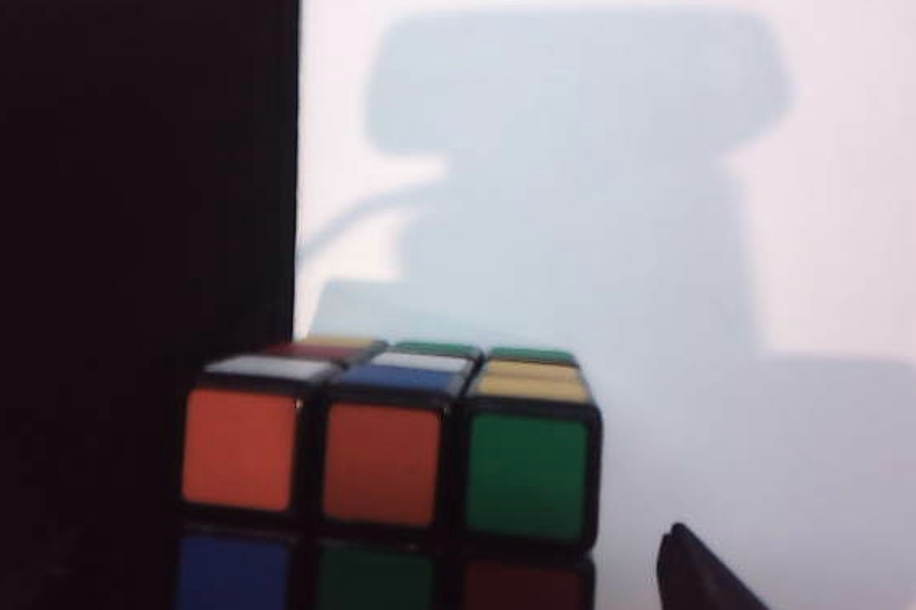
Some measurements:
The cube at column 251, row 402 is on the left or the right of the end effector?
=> left
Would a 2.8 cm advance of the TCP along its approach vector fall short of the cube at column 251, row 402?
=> no
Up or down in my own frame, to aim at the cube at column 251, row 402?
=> up
